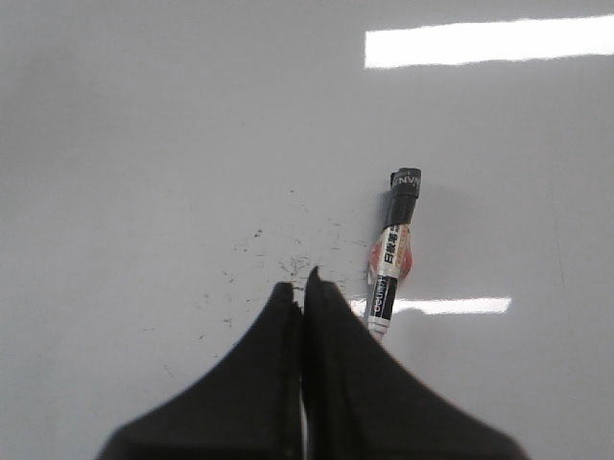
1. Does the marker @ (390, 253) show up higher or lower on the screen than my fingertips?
higher
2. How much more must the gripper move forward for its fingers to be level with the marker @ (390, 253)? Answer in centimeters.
19.1 centimeters
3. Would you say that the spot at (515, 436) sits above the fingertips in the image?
no
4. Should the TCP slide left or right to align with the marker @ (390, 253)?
right
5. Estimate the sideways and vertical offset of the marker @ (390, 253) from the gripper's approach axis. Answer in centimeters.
right by 5.9 centimeters, then down by 6.7 centimeters
